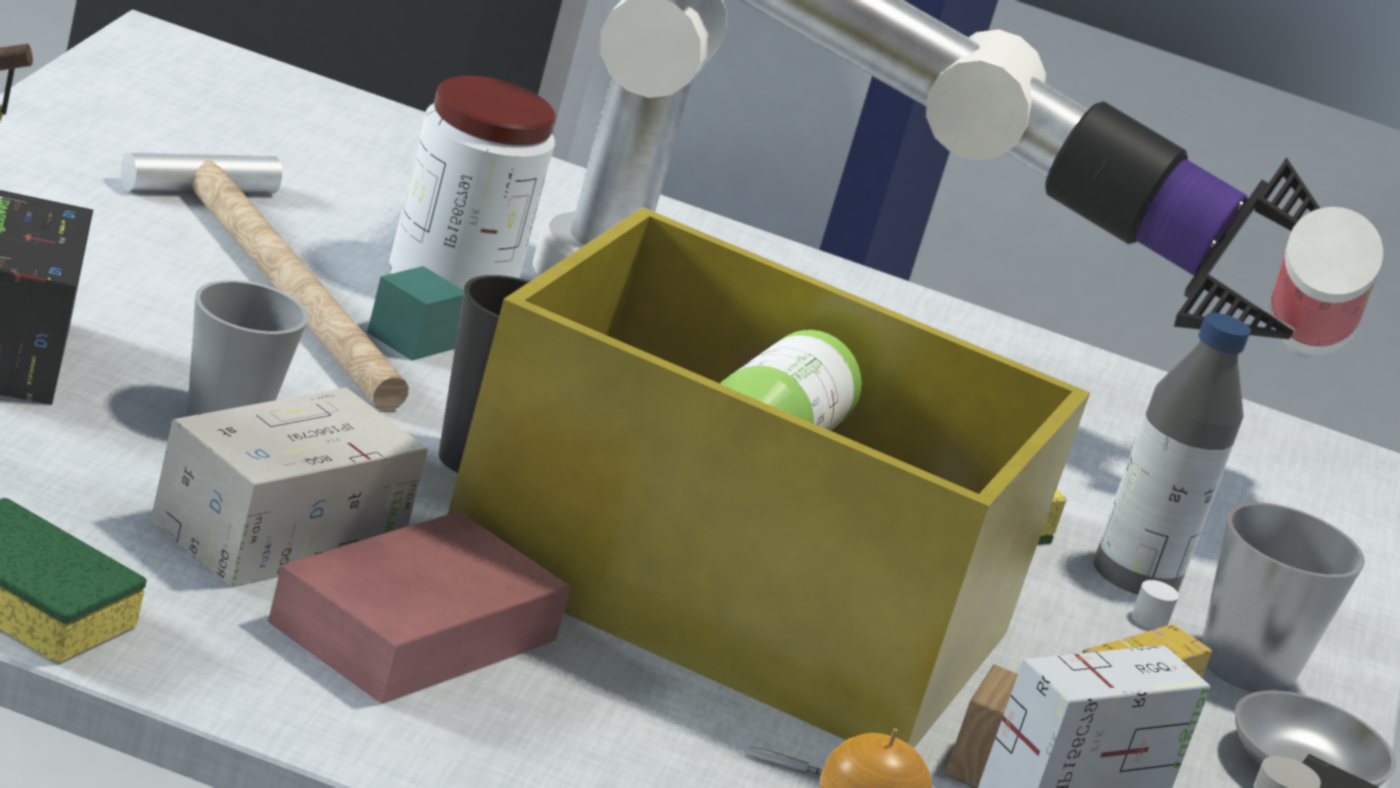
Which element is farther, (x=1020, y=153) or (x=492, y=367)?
(x=1020, y=153)

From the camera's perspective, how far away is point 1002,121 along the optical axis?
229.4cm

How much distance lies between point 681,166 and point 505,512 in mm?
3330

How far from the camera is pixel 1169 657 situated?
174.7 cm

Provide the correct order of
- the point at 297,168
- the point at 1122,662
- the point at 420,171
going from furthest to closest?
1. the point at 297,168
2. the point at 420,171
3. the point at 1122,662

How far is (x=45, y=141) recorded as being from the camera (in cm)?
236.2

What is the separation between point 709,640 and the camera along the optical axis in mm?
1929

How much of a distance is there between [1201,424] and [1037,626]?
165 millimetres

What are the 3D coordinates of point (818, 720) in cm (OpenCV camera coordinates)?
(6.7, 18.5, 191.9)

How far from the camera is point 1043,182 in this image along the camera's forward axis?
5618mm

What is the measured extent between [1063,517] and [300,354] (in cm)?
51.5

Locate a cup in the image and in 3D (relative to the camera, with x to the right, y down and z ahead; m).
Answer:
(1275, 594), at (0.350, 0.122, 2.059)

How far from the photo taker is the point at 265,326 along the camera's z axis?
2068mm

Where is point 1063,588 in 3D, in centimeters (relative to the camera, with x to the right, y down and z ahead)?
(23.1, 12.4, 215.7)

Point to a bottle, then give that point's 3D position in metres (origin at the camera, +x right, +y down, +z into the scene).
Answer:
(1176, 462), at (0.301, 0.043, 2.137)

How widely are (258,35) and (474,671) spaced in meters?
1.421

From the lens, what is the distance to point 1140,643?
1959 millimetres

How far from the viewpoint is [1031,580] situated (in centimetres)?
215.6

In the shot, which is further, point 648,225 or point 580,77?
point 580,77
